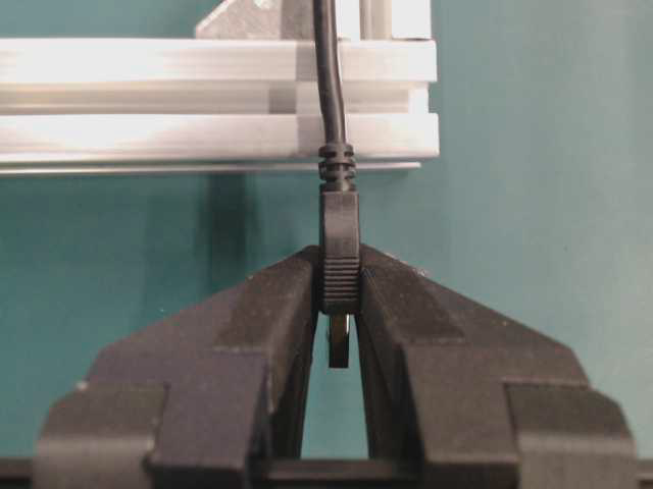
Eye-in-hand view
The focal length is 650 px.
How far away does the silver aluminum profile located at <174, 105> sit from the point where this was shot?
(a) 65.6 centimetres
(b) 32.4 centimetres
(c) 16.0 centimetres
(c)
